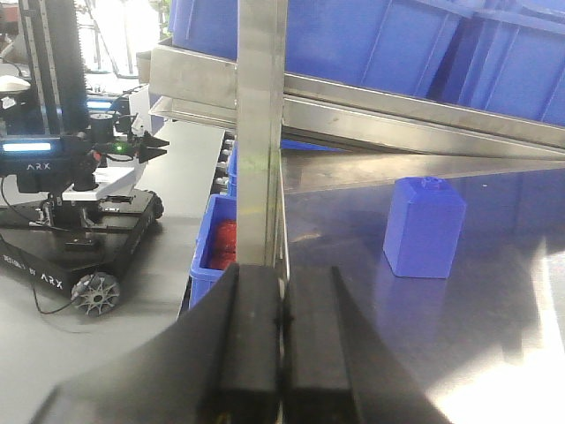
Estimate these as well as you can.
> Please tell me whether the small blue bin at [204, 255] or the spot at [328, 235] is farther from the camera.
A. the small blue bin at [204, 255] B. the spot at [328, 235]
A
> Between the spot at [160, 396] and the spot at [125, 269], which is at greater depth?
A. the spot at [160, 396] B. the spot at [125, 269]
B
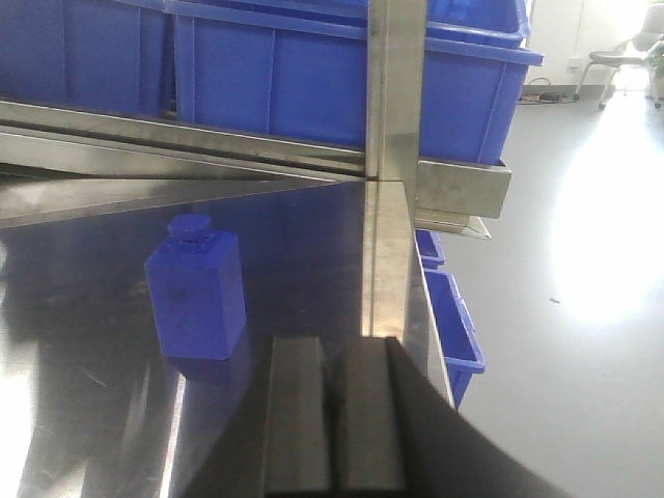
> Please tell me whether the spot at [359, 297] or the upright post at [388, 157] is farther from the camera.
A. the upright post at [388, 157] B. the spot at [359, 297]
A
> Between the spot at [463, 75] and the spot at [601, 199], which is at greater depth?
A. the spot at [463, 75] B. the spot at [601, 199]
B
